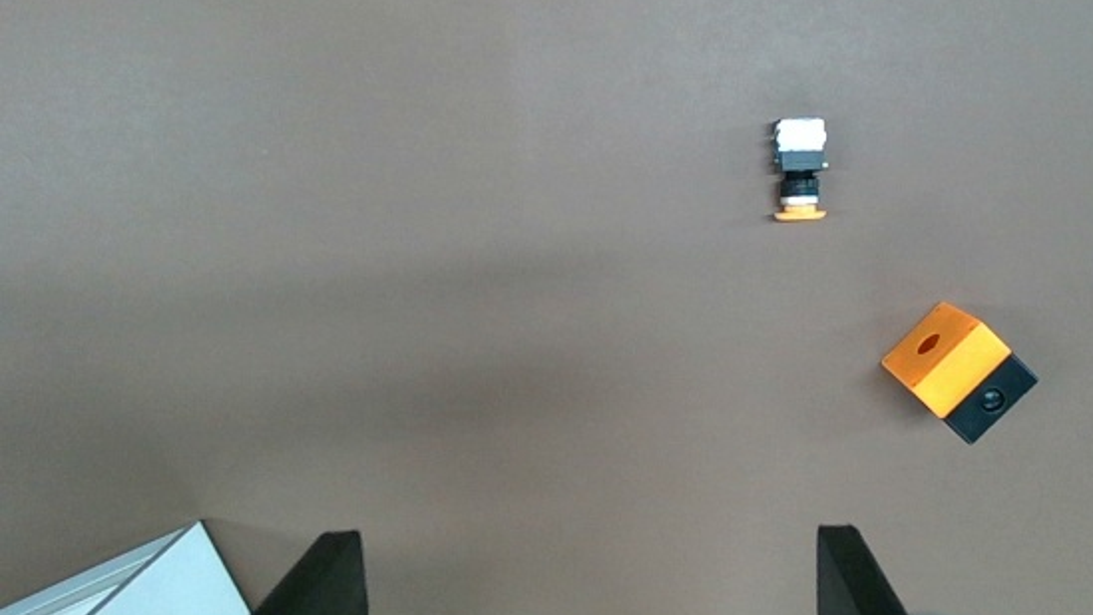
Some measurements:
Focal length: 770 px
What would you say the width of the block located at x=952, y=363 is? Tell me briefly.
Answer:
About 9.1 centimeters across.
